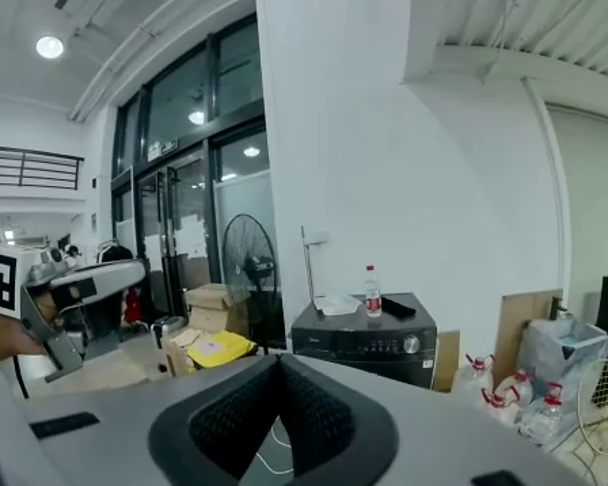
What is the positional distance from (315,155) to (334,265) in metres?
0.83

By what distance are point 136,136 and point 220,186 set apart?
2238 mm

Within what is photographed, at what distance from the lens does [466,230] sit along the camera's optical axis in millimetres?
1193

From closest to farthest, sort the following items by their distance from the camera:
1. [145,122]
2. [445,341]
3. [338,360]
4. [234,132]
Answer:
[338,360], [445,341], [234,132], [145,122]

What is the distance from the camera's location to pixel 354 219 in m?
1.43

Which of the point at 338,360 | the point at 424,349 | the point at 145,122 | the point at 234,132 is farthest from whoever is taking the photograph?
the point at 145,122

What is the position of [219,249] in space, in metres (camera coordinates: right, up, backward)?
(-0.953, -0.061, -2.179)

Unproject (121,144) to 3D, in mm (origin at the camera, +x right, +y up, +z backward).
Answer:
(-3479, 2014, -2912)

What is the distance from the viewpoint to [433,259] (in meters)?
1.27

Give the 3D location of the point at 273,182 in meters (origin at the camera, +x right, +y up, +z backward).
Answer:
(-0.236, 0.482, -1.585)

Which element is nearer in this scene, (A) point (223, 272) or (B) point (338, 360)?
(B) point (338, 360)

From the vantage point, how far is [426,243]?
1.28 meters

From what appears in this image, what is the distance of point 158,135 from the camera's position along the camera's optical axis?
101.64 inches

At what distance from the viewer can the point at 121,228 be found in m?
2.91

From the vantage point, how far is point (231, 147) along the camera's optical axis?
2.18 metres

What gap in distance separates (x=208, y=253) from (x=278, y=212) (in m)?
1.13

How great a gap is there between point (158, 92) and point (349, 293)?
4.30 meters

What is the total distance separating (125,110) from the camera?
2.94 m

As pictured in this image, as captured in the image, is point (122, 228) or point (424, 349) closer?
point (424, 349)

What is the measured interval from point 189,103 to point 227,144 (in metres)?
1.09

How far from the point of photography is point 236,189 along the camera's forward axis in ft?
6.86

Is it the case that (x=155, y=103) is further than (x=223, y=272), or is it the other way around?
(x=155, y=103)

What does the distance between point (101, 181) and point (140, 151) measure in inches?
43.83
